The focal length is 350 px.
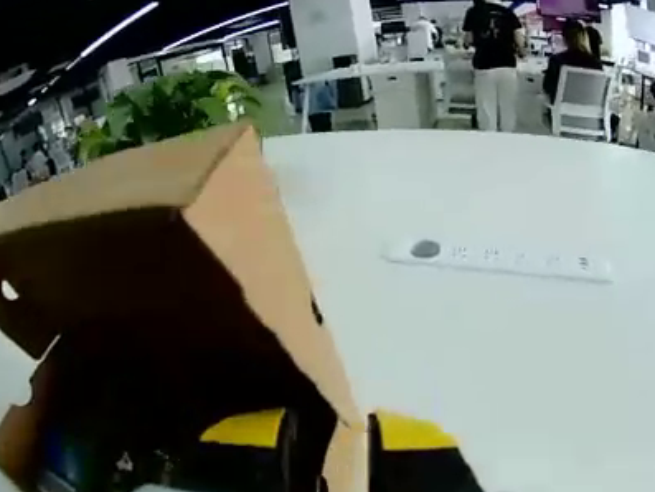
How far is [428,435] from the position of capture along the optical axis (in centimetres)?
9.2

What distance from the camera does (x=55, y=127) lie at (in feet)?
14.378

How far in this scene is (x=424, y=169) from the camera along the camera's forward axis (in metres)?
0.666

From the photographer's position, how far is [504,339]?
0.957 ft

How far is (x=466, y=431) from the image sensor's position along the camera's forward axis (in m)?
0.225

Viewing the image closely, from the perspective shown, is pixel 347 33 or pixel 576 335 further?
pixel 347 33

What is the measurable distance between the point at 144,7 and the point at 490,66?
15.872ft

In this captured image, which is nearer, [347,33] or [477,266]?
[477,266]

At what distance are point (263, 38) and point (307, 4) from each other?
1.188 metres

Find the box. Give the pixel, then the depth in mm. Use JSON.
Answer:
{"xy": [89, 461], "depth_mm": 163}

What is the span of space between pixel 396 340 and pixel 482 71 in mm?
2539

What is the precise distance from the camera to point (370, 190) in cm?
62.2

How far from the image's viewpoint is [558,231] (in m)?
0.414

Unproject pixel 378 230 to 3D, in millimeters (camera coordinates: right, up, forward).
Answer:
(74, 23, 500)

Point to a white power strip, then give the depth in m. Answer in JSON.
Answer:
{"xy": [495, 258], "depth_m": 0.395}

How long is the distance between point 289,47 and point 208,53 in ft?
5.150

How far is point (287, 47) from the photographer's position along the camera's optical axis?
5.092 m

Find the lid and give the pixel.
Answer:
(139, 261)

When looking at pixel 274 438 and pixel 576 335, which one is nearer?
pixel 274 438

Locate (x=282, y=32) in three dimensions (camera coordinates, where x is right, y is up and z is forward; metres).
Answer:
(-0.742, 3.581, 5.014)
